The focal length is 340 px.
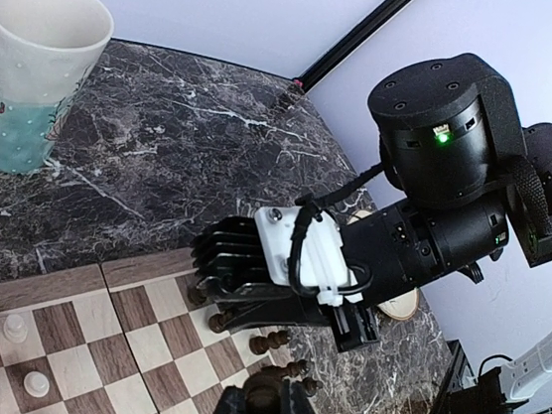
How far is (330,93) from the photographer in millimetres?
829

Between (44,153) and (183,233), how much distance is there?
15.3 cm

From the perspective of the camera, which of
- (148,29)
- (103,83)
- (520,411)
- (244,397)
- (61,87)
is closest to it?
(244,397)

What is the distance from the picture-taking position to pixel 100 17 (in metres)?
0.196

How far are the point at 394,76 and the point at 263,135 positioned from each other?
0.373 m

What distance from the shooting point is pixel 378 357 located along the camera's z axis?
0.436 metres

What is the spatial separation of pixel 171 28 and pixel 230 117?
0.605ft

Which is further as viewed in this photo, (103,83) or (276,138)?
(276,138)

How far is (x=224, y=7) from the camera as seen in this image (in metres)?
0.498

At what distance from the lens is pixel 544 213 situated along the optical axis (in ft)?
0.474

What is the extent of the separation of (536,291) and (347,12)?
2.372 feet

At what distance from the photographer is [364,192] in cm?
68.9

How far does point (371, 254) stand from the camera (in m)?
0.194

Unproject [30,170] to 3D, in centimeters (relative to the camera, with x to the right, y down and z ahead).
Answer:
(-20.8, -3.3, 23.7)

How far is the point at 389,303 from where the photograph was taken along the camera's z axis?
50.8 centimetres

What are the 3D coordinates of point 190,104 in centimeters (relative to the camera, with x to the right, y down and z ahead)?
(-11.6, -14.0, 44.1)

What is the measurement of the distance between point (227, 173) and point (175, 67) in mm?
196

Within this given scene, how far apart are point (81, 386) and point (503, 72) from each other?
32.20 inches

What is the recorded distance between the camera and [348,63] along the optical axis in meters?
0.784

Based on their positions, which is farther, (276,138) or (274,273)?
(276,138)

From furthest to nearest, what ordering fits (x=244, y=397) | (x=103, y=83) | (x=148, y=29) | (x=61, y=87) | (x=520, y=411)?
(x=520, y=411) → (x=148, y=29) → (x=103, y=83) → (x=61, y=87) → (x=244, y=397)

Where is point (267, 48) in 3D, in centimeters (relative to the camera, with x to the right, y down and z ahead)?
(-1.4, -32.7, 65.2)

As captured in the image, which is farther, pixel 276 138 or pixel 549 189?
pixel 276 138
